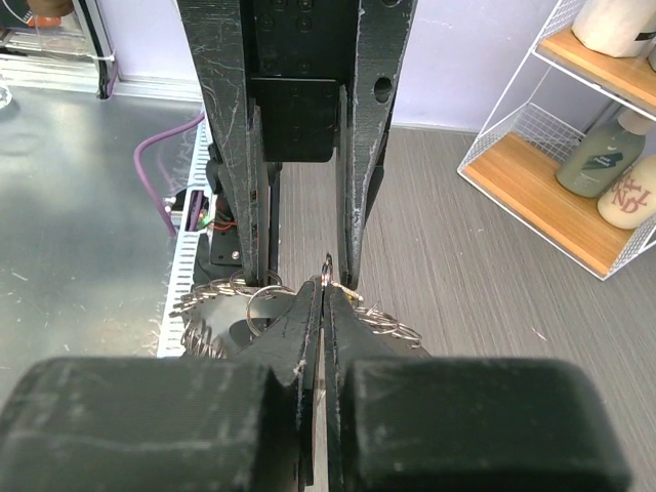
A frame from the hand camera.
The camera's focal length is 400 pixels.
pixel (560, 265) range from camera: 25.4 inches
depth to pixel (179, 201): 23.6 inches
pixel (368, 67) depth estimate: 5.9 inches
